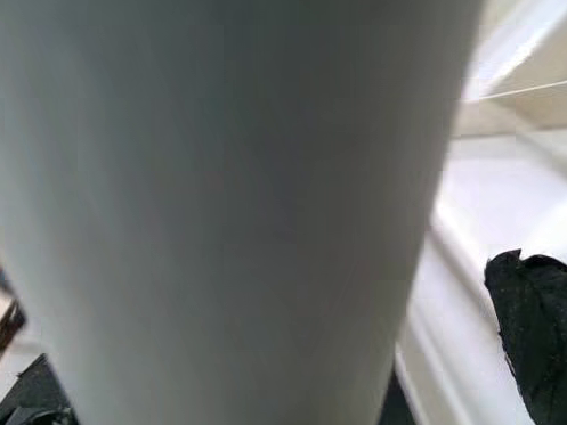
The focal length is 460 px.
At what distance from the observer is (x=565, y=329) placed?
70 mm

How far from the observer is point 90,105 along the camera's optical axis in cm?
4.3

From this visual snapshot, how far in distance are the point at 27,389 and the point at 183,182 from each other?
0.140 ft

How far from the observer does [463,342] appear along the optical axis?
0.19 meters

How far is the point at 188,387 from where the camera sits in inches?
2.20

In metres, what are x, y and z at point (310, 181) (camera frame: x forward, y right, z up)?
(0.047, 0.003, 0.003)

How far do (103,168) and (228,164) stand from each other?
0.01 meters

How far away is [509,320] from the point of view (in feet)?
0.28

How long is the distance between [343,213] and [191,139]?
18mm

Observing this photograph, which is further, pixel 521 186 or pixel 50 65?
pixel 521 186

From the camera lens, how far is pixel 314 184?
0.05 m

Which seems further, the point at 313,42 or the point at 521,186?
the point at 521,186

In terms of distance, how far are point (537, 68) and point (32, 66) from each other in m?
0.27

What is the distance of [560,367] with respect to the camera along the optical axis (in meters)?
0.07

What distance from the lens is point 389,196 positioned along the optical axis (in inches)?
2.10

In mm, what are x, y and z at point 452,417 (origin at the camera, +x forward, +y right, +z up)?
(182, 67, -82)

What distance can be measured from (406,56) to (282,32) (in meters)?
0.01

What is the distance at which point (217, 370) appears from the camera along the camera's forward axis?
55 mm

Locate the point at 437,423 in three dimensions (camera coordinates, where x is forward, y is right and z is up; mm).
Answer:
(188, 64, -87)

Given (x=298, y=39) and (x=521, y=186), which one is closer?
(x=298, y=39)
